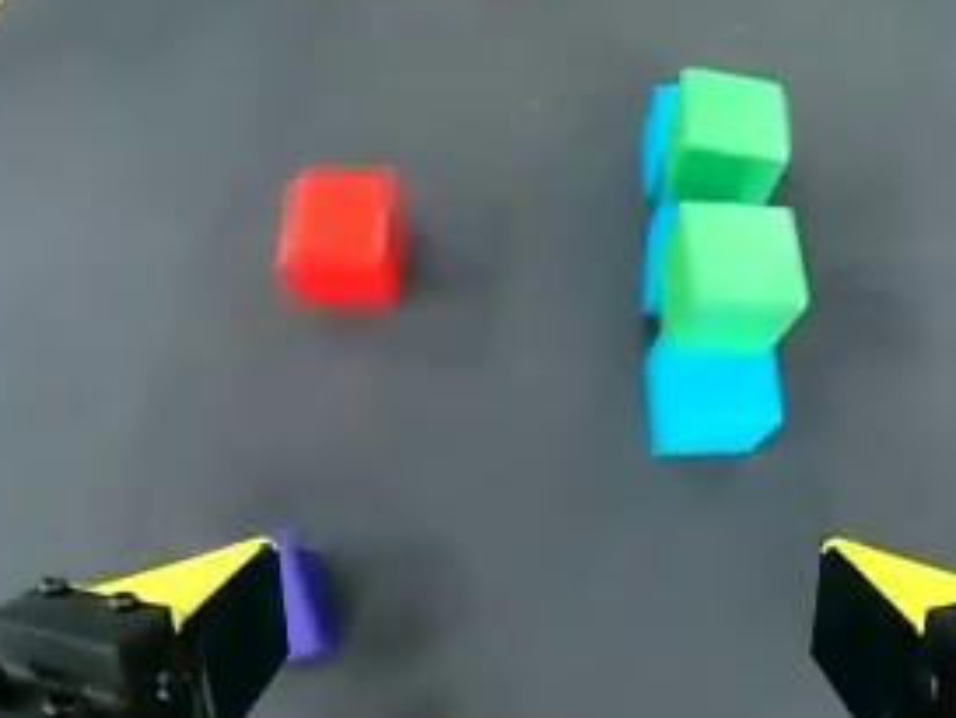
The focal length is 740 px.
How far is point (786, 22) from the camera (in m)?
0.309
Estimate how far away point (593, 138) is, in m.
0.264
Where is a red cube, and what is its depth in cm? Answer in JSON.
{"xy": [337, 257], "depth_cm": 20.1}
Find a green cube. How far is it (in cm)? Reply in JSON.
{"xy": [737, 285], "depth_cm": 17.3}
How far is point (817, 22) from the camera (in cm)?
31.2
